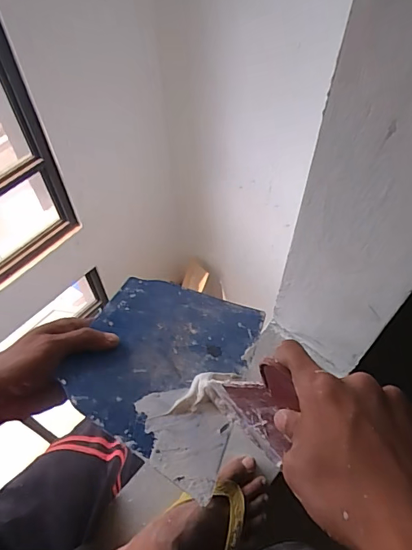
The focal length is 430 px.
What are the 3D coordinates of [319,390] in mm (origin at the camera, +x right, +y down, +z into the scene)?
(60, 61, 225)

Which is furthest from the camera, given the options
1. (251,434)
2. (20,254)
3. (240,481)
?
(20,254)

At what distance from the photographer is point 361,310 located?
19.68 inches

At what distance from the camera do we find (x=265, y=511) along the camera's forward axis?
1.673 ft

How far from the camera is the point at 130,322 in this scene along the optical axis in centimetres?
39.2

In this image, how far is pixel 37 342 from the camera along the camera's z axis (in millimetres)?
332

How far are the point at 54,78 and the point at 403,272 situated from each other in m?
1.12

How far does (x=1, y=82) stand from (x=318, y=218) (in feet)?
4.19

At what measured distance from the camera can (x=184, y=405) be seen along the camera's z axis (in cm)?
34.0

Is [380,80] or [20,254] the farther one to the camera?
[20,254]

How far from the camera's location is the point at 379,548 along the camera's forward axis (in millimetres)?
182

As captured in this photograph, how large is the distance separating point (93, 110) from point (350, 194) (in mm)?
1052

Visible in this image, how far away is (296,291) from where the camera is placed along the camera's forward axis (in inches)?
22.16

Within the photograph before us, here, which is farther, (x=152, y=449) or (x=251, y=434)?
(x=251, y=434)

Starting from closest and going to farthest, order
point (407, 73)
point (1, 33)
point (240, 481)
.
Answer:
point (407, 73) → point (240, 481) → point (1, 33)

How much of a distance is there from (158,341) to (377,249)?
0.750ft

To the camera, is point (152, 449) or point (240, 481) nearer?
point (152, 449)

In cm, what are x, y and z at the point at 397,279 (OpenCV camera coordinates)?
(19.2, 0.5, 43.1)

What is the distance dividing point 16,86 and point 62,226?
2.207 feet

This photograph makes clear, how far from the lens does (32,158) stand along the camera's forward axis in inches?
62.31

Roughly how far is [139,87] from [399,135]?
867mm

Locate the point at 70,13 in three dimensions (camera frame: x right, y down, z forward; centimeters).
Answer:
(-28.3, -54.4, 89.3)

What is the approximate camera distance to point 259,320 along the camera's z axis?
0.45m
